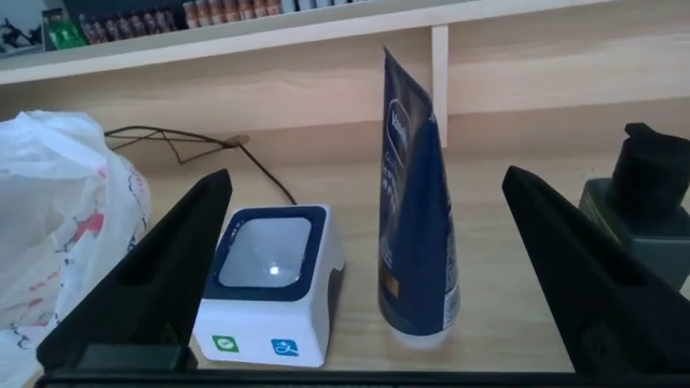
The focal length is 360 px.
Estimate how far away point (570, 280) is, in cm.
8.7
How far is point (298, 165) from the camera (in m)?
0.53
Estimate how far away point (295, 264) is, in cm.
26.1
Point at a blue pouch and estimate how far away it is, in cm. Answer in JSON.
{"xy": [417, 271], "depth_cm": 19.2}
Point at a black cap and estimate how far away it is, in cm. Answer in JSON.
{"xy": [648, 188], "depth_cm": 17.9}
